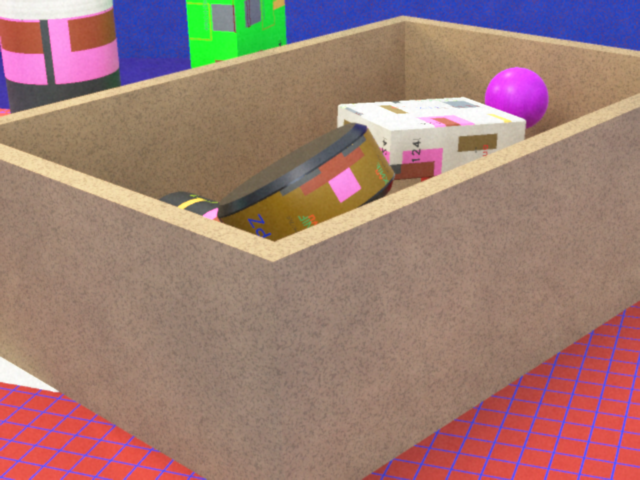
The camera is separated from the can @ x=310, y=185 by 50.2cm.
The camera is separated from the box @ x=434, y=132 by 59.9cm.
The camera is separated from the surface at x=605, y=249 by 60.3cm.
